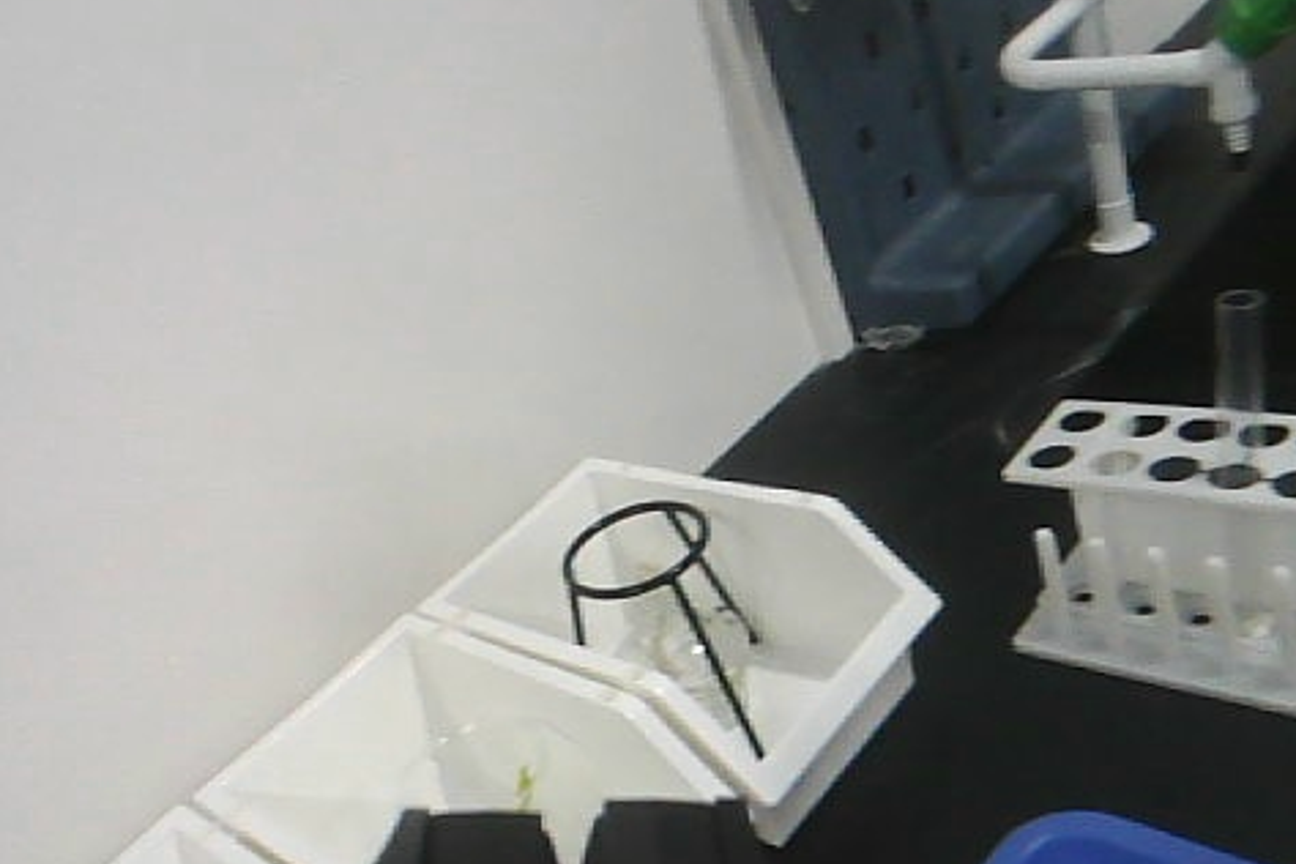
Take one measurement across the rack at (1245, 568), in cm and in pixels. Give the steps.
Real size ≈ 13.6 cm
Edges: (1227, 697), (1269, 413)
Size in the image = √((1269 − 1227)² + (697 − 413)²) = 287 px
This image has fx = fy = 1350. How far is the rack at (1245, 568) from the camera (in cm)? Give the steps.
Depth = focal length × real size ÷ size in the image = 1350 × 13.6 ÷ 287 = 64.0 cm
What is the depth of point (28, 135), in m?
0.642
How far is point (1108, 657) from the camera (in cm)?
68.8
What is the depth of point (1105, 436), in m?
0.683
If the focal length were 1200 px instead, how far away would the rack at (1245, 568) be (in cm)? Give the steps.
Depth = focal length × real size ÷ size in the image = 1200 × 13.6 ÷ 287 = 56.9 cm
